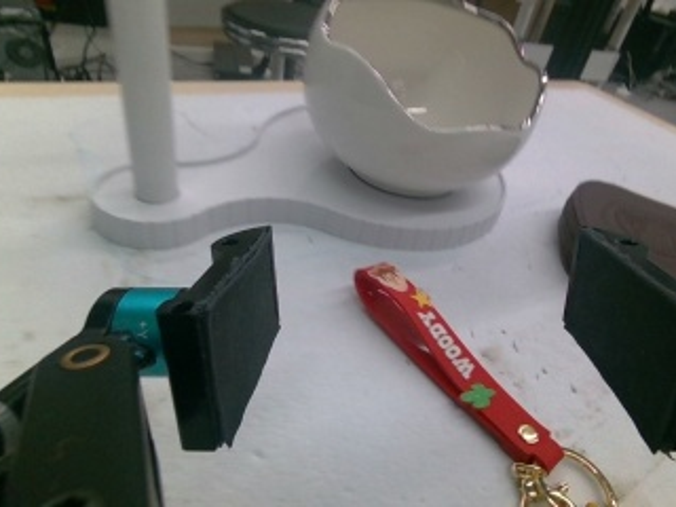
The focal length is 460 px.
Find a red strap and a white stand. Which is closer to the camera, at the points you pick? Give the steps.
Red strap: pixel (402, 311), depth ≈ 19.5 cm
White stand: pixel (288, 184), depth ≈ 25.6 cm
Depths: 19.5 < 25.6
Answer: red strap
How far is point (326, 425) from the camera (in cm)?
16.4
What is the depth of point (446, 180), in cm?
24.7
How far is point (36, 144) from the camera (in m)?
0.262
